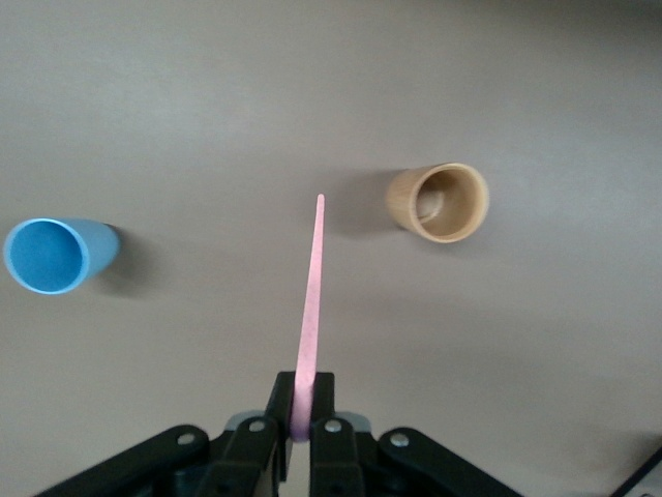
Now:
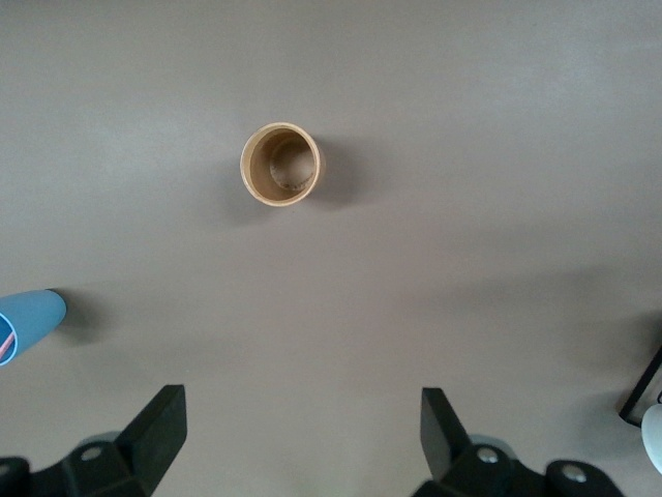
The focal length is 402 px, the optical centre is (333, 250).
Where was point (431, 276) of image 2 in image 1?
[488, 343]
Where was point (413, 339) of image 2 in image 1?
[450, 394]
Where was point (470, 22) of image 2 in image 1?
[604, 140]
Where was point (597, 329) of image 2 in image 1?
[601, 434]
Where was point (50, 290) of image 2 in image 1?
[108, 226]
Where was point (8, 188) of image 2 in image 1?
[113, 105]
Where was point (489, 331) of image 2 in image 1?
[516, 408]
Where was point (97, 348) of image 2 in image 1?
[132, 304]
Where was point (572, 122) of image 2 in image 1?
[647, 253]
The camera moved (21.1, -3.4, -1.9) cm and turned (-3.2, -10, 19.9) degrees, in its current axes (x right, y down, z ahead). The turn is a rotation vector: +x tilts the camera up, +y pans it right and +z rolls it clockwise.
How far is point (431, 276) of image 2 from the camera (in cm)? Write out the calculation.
In image 1: (488, 343)
Lens distortion: small
Corrected for the turn = (488, 343) rotated by (3.2, 10, -19.9) degrees = (594, 252)
Disparity in x = 594 - 431 = 163 px
Pixels from centre = 594 - 333 = 261 px
Depth = (focal length × move right - pixels from centre × move ahead) / disparity = (402 × 21.1 - 261 × (-1.9)) / 163 = (8482.2 - (-495.9)) / 163 = 8978.1 / 163 = 55.1 cm
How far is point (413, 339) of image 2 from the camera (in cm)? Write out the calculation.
In image 1: (450, 394)
Lens distortion: small
Corrected for the turn = (450, 394) rotated by (3.2, 10, -19.9) degrees = (569, 316)
Disparity in x = 569 - 413 = 156 px
Pixels from centre = 569 - 333 = 236 px
Depth = (focal length × move right - pixels from centre × move ahead) / disparity = (402 × 21.1 - 236 × (-1.9)) / 156 = (8482.2 - (-448.4)) / 156 = 8930.6 / 156 = 57.2 cm
